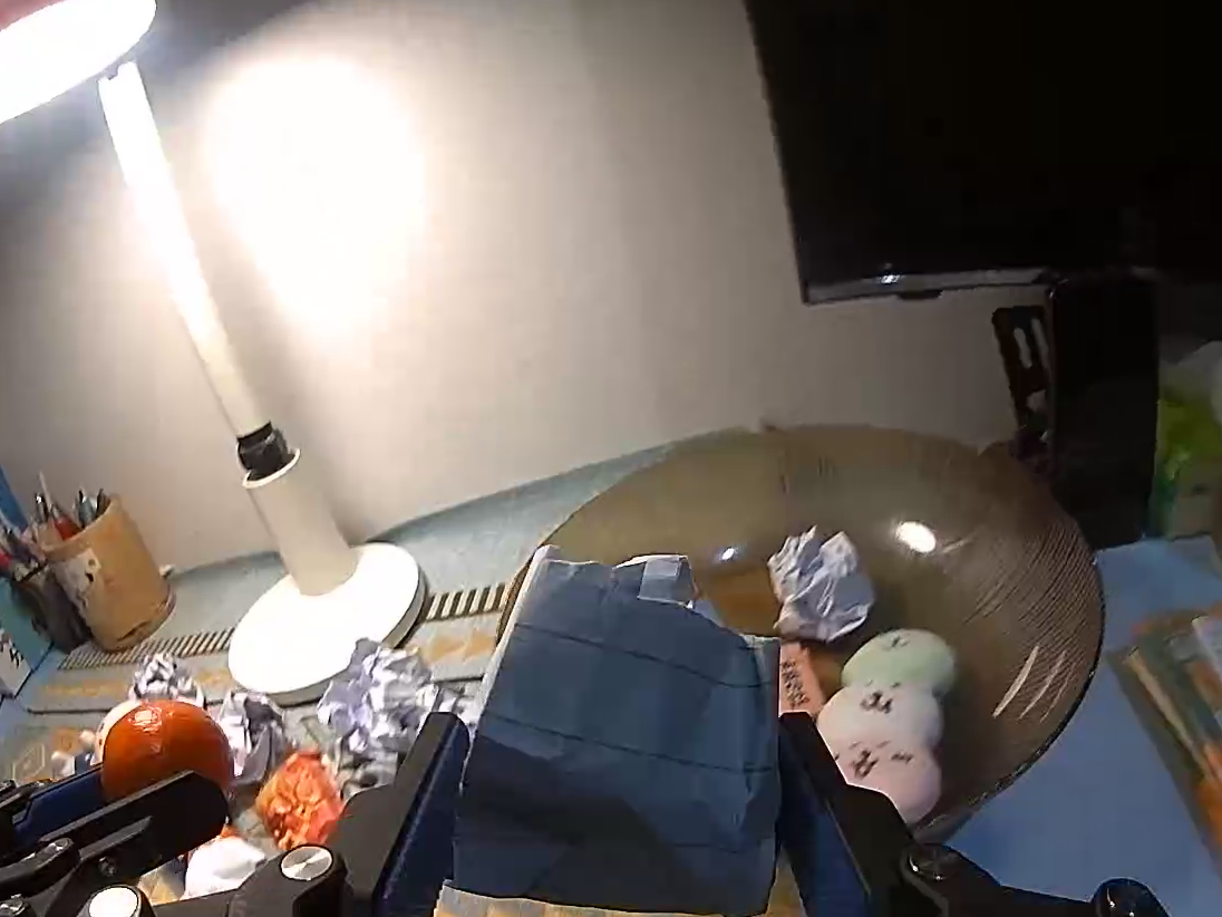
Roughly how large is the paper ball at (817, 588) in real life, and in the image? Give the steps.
Physical size ≈ 5.7 cm
Edge pixels: (795, 536), (839, 640)
Size in pixels = √((839 − 795)² + (640 − 536)²) = 113 px
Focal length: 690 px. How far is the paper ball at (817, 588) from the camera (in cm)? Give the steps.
Depth = focal length × physical size / size in pixels = 690 × 5.7 / 113 = 34.8 cm
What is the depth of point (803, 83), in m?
0.25
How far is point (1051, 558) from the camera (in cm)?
26.7
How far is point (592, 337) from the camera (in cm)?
43.9
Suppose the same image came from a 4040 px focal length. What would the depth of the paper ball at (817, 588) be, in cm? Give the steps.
Depth = focal length × physical size / size in pixels = 4040 × 5.7 / 113 = 203.8 cm
